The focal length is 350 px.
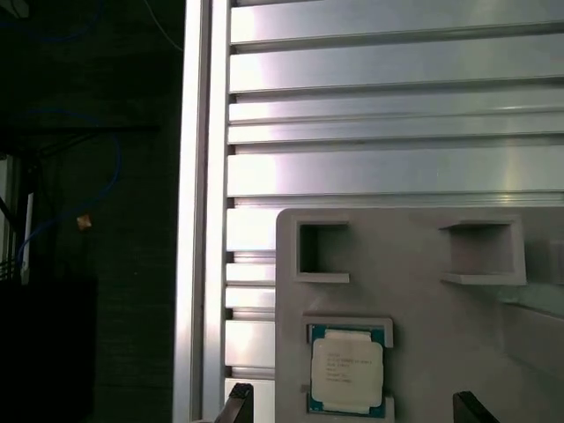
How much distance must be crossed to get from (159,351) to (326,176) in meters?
1.056

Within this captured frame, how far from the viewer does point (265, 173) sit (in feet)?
0.817

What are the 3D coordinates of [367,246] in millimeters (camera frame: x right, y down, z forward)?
(57, 20, 234)

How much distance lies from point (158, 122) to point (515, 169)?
110.4cm

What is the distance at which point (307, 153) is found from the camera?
24.6 cm

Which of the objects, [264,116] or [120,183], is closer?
[264,116]

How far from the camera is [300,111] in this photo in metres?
0.250

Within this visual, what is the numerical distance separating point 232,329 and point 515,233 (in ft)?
0.611

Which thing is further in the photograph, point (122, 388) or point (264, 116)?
point (122, 388)

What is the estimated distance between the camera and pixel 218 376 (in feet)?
0.792

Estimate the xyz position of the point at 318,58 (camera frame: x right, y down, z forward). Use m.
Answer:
(0.026, -0.114, 0.252)

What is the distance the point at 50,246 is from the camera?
1124 millimetres

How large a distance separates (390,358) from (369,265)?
0.063m

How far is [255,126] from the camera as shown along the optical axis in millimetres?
253

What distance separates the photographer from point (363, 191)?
24.3cm

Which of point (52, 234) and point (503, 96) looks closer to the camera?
point (503, 96)

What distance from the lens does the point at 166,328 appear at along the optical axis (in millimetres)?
1102
